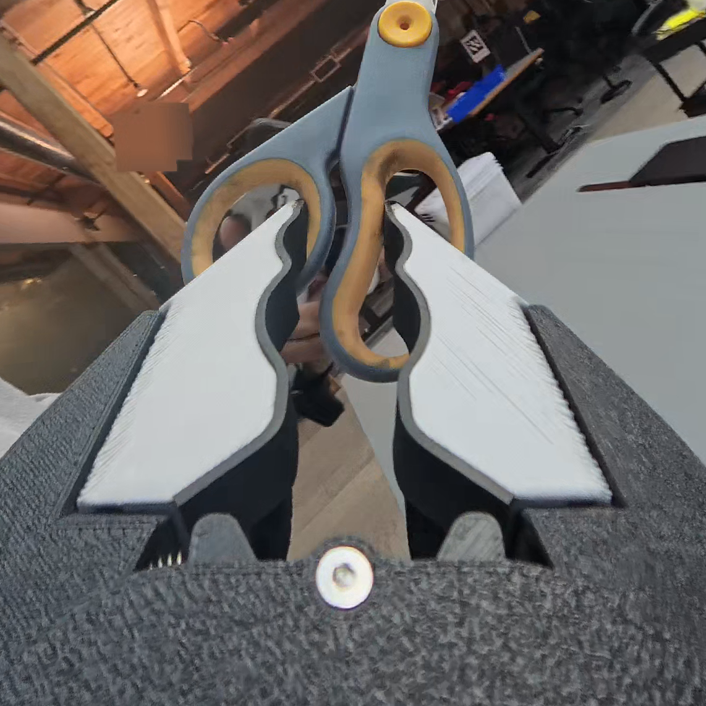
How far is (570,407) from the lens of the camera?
7.8 centimetres

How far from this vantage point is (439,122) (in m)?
3.837

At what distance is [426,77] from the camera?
0.133m

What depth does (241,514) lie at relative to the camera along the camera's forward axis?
76 mm

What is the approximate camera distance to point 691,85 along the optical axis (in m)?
2.717

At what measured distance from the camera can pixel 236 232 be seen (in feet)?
0.867

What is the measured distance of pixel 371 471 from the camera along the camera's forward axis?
7.451ft

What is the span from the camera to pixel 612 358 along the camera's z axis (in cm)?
54.3

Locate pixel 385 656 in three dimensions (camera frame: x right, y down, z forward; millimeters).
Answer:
(3, 27, 53)

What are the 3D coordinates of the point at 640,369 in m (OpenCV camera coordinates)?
(0.284, 0.008, 0.508)

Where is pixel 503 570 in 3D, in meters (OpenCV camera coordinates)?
(0.016, 0.022, 0.058)

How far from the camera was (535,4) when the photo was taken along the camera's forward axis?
12.903 feet
